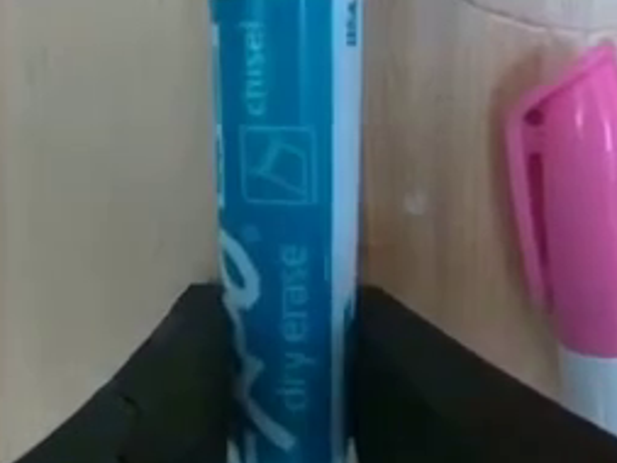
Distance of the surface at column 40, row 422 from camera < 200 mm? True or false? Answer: True
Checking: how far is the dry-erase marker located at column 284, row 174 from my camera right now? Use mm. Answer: 85 mm
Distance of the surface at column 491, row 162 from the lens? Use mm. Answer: 102 mm
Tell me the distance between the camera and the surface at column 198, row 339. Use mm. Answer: 87 mm
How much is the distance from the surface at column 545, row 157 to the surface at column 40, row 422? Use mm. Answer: 75 mm
